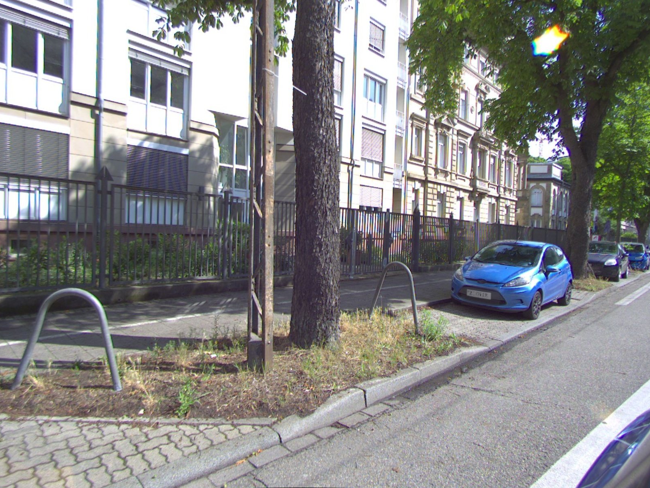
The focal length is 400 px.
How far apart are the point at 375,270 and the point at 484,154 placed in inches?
951

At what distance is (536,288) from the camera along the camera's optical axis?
316 inches

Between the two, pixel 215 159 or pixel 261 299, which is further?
pixel 215 159

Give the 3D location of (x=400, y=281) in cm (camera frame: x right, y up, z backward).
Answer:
(208, -101, -1137)

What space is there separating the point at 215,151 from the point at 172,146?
1.89 meters

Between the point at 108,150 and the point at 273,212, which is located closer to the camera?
the point at 273,212

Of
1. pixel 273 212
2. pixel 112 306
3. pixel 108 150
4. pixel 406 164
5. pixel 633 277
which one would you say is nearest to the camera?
pixel 273 212

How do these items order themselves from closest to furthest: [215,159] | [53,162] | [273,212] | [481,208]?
[273,212] → [53,162] → [215,159] → [481,208]

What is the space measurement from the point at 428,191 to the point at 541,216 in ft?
90.9

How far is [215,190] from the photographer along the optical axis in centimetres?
1525

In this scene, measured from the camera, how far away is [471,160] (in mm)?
30999

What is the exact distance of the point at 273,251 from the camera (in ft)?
12.6

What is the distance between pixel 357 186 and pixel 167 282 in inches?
577

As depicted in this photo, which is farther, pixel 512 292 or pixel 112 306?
pixel 512 292

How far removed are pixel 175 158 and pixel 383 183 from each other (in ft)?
40.7

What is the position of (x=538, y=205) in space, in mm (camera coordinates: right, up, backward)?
(24117, 4228, -47245)

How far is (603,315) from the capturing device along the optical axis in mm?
8684

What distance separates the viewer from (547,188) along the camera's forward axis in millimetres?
46994

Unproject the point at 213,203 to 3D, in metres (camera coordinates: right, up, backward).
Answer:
(-4.24, 1.48, -14.99)

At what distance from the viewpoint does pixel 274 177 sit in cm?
382

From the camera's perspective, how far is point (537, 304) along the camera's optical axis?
813 cm

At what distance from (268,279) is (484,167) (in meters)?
32.3

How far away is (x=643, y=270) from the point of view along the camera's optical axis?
2012 centimetres
